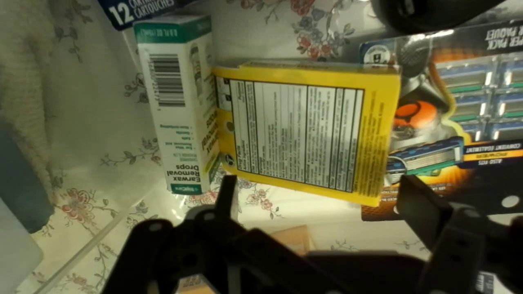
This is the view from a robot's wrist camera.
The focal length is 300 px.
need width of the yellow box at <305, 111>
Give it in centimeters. 10.4
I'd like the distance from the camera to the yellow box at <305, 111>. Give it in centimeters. 16.6
